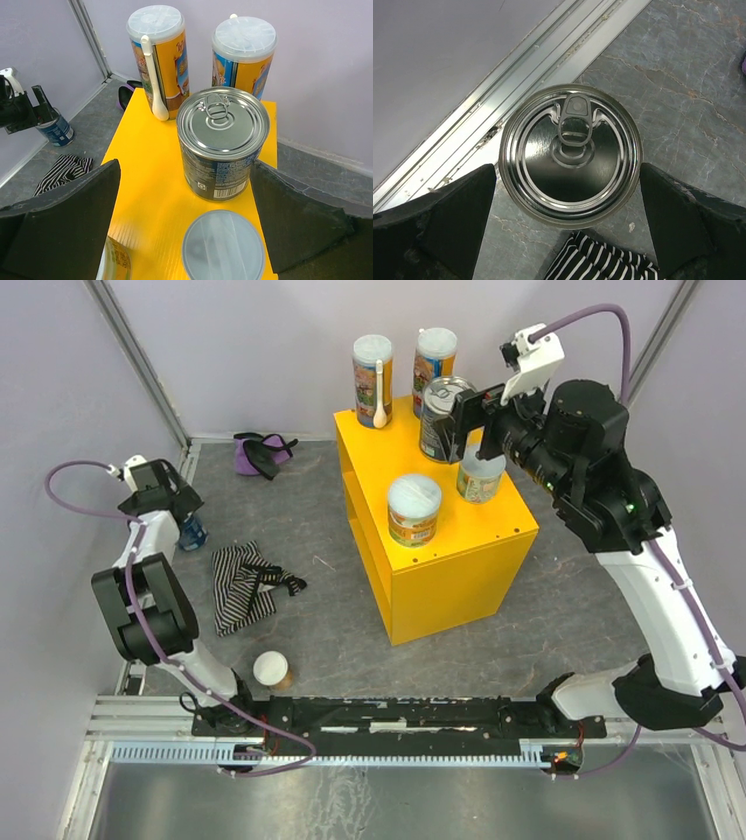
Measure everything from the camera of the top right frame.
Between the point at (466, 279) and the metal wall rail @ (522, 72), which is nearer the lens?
the point at (466, 279)

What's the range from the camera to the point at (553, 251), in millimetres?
254 mm

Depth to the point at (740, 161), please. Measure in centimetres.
26.6 cm

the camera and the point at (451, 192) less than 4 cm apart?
no

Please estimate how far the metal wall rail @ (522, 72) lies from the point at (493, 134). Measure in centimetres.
7.6 cm

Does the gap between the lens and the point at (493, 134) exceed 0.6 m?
no

